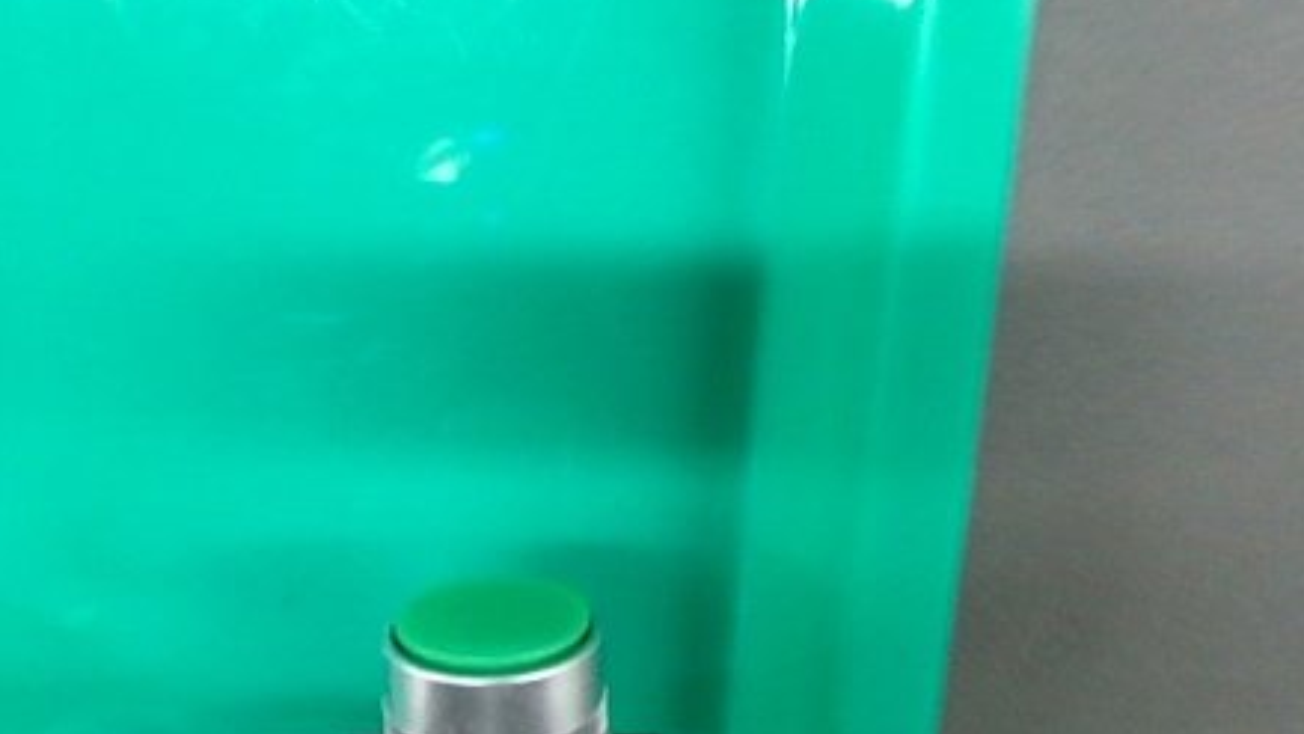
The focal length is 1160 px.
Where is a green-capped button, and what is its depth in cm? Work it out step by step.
Pixel: (470, 628)
Edges: (396, 627), (589, 627)
Span in pixels = 589 - 396 = 193 px
Actual span ≈ 2.3 cm
Depth = focal length · actual span / span in pixels = 1160 · 2.3 / 193 = 13.8 cm
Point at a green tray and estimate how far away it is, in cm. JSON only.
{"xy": [253, 167], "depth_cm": 16.9}
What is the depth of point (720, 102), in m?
0.169
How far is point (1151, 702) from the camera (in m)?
0.199
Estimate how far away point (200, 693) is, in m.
0.191
